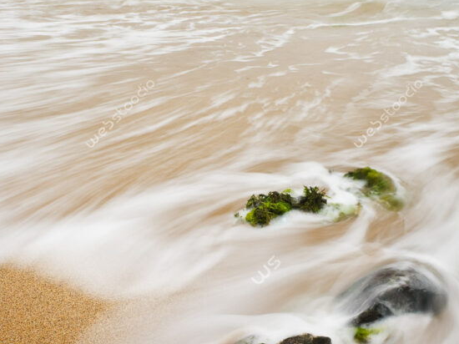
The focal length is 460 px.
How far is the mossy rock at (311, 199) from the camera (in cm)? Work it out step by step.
Edges: (297, 202), (327, 202)
Physical size ≈ 15.4 cm
Size in the image = 327 − 297 = 30 px
Depth = focal length × physical size / size in the image = 460 × 15.4 / 30 = 236.1 cm
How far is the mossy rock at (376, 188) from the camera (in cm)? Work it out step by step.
Edges: (345, 174), (402, 204)
Physical size ≈ 36.2 cm
Size in the image = √((402 − 345)² + (204 − 174)²) = 64 px
Depth = focal length × physical size / size in the image = 460 × 36.2 / 64 = 260.2 cm
